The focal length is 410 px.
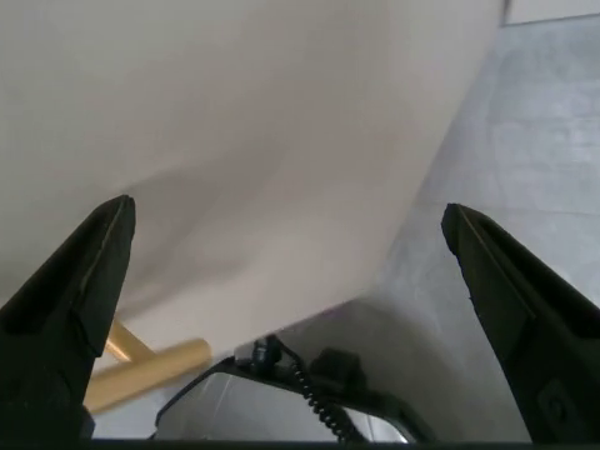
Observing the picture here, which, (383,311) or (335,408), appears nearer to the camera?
(335,408)

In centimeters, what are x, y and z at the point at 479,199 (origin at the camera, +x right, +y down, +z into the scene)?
(26.8, -3.9, 64.1)

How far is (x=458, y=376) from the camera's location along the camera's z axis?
0.655m

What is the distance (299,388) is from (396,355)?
0.261 meters

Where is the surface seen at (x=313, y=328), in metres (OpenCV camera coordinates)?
(0.022, 0.186, 0.742)

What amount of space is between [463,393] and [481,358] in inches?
2.49

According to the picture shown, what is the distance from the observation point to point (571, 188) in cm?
60.0

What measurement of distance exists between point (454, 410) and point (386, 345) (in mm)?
135

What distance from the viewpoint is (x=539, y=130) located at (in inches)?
24.31

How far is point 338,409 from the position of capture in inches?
18.42

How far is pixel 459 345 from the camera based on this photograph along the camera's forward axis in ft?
2.146

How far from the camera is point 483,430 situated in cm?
64.1

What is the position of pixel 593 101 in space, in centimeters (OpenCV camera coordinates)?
(40.0, -16.9, 59.6)

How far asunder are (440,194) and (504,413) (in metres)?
0.338

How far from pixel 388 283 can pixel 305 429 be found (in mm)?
289

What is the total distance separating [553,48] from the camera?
24.30 inches

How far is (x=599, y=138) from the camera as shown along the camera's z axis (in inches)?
23.28

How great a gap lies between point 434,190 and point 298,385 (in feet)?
1.217

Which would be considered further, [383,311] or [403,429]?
[383,311]

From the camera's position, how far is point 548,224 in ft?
2.001
